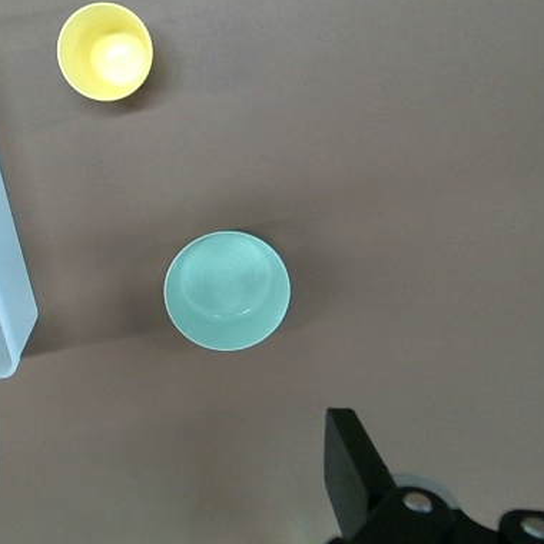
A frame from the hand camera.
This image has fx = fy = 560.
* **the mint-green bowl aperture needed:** 0.12 m
